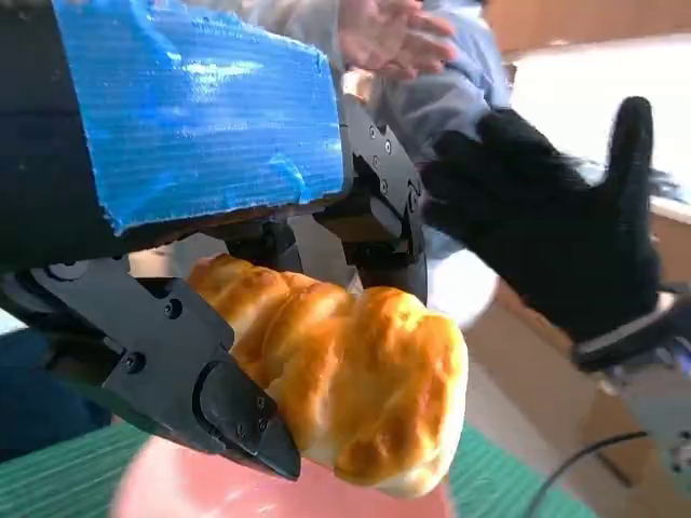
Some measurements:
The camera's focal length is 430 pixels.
the spot at pixel x=158, y=476 farther than the loaf at x=356, y=378 by (centimetres):
14
nearer the camera, the spot at pixel x=197, y=460 or the spot at pixel x=27, y=477:
spot at pixel x=197, y=460
depth of the spot at pixel x=122, y=466 (centimetres):
36
